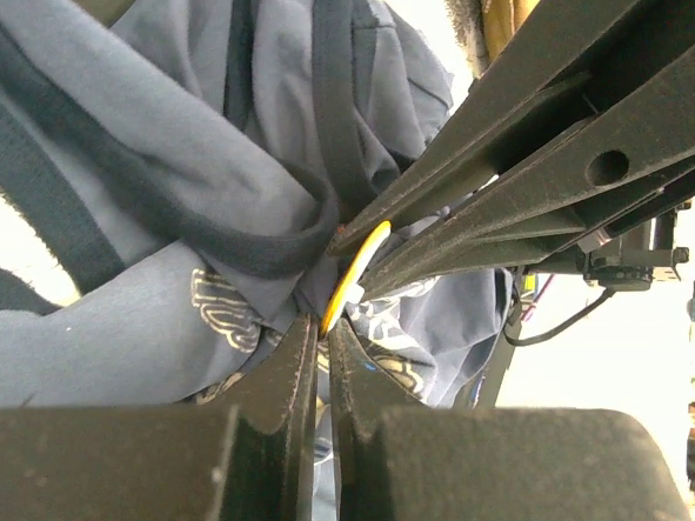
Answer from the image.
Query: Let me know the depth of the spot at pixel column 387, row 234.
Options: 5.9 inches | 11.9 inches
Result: 5.9 inches
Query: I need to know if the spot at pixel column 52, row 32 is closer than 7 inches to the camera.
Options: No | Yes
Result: Yes
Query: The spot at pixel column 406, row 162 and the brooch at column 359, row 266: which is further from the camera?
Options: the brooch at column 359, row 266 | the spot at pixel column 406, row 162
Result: the spot at pixel column 406, row 162
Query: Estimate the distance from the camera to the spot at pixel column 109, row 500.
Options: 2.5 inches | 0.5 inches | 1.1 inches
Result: 1.1 inches
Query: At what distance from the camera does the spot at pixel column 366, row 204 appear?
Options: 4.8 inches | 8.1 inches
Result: 8.1 inches
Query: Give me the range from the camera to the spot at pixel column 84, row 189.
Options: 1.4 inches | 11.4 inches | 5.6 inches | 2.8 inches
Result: 5.6 inches
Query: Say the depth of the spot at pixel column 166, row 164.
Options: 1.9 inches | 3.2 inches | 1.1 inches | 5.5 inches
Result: 5.5 inches
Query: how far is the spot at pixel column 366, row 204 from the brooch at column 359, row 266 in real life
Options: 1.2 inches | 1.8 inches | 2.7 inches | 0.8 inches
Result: 2.7 inches
